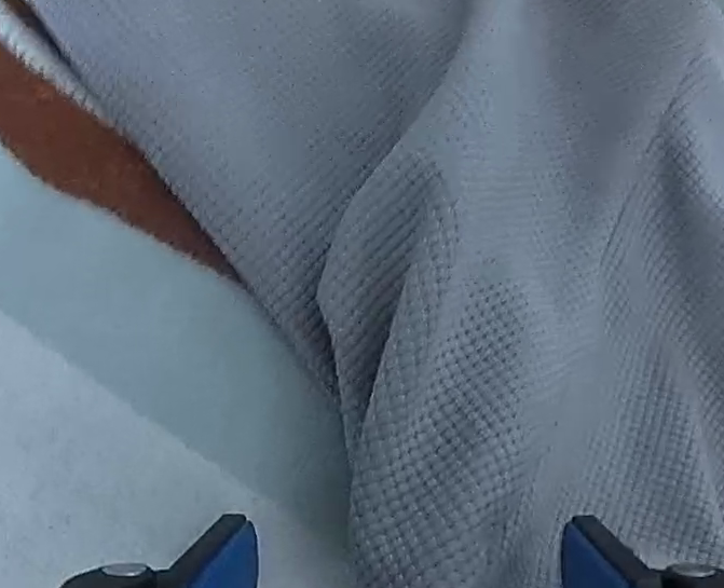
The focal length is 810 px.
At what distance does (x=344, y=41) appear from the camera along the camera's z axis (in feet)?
0.60

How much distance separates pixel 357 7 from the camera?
0.19 m

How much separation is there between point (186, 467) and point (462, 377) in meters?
0.06

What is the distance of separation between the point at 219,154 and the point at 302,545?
0.272ft

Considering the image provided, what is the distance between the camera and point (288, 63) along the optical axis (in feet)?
0.58

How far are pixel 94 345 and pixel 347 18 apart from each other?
96mm

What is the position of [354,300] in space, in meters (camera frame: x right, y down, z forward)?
(-0.002, 0.001, 0.159)

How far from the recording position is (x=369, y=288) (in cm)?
16.0

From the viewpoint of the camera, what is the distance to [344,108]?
17.8cm

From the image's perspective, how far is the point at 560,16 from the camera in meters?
0.20

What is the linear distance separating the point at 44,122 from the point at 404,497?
0.11 metres

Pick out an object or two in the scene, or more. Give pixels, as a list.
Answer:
- grey waffle-knit shirt (555, 164)

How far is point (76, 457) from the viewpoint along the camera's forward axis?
0.478 ft

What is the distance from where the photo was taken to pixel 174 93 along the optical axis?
0.550ft

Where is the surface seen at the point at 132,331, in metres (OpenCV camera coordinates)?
(-0.046, 0.007, 0.157)
